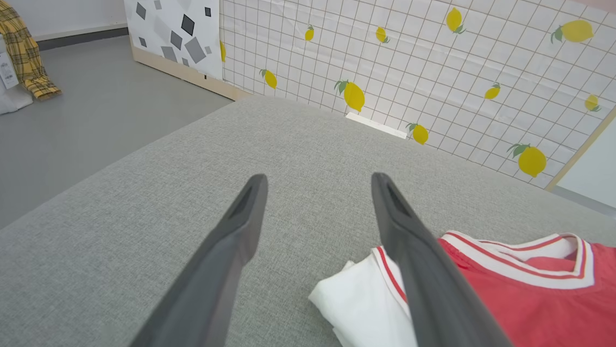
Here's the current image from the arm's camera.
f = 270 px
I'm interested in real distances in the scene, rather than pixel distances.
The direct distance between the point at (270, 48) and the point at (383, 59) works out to 40.8 centimetres.
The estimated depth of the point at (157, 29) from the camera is 110.4 centimetres.
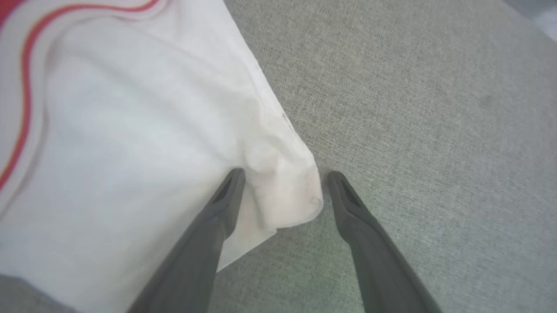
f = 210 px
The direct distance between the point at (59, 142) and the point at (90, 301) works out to 6.3 centimetres.
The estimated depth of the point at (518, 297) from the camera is 12.1 centimetres.
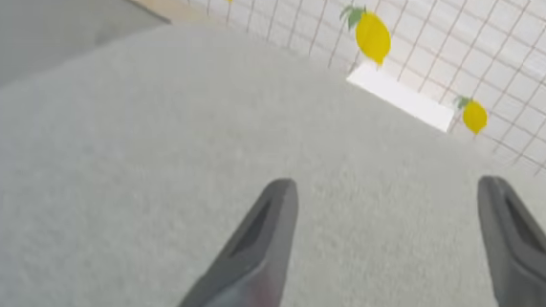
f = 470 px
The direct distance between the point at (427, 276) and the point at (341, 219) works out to 6.4 centimetres.
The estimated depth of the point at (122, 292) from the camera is 23.5 centimetres.
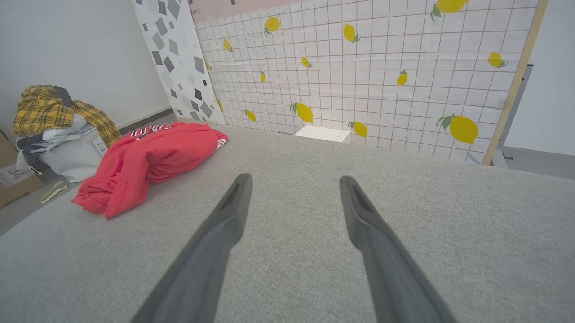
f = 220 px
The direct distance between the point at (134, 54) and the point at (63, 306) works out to 201.7 centimetres.
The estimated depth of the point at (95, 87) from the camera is 154.1 centimetres.
